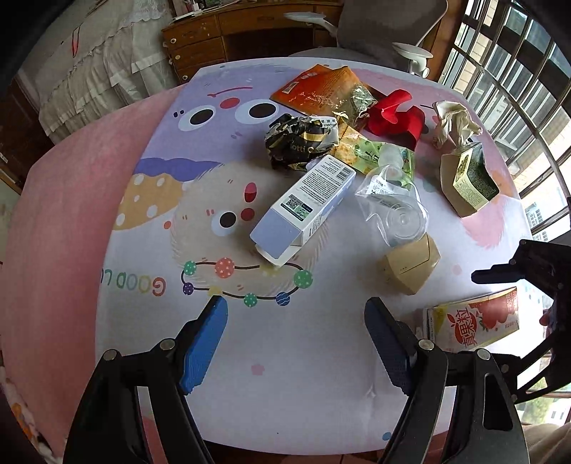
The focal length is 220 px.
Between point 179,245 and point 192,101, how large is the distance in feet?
0.947

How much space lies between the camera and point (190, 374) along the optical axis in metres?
0.066

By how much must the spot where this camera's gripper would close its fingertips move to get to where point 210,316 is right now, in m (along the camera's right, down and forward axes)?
(-0.040, -0.001, -0.036)

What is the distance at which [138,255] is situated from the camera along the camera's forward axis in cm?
21.2

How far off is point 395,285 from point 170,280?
224 mm

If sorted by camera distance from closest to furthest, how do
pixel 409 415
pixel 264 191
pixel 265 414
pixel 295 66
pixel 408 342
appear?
pixel 409 415, pixel 408 342, pixel 265 414, pixel 264 191, pixel 295 66

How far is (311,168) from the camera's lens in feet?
0.690

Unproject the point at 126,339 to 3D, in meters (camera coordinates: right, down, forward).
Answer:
(-0.192, 0.109, 0.178)

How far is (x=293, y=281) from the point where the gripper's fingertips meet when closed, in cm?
7.0

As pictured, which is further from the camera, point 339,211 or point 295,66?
point 295,66

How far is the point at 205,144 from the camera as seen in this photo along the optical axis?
26.5 centimetres

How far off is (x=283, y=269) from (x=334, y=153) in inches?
5.51

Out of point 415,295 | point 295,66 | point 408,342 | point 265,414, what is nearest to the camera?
point 408,342

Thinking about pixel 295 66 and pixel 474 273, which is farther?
pixel 295 66

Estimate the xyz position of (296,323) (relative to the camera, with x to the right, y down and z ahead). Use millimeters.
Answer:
(1, 71, 187)

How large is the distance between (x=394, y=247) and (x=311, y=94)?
9.74 inches

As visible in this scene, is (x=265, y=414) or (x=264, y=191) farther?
(x=264, y=191)

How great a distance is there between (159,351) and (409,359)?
98 mm

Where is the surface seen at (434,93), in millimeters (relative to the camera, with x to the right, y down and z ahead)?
(318, -341, 332)

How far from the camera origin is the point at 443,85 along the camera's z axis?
35.8 centimetres

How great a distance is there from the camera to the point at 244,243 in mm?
214

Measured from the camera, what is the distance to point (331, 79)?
0.255 metres

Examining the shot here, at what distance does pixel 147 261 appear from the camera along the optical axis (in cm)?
20.9

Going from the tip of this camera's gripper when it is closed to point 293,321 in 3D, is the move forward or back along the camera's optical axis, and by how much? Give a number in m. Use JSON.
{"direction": "forward", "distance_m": 0.057}

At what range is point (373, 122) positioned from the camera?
0.246 metres

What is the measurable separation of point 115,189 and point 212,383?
0.540 m

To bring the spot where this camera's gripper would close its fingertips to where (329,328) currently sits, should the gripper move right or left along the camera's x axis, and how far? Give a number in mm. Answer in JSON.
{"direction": "right", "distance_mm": 31}
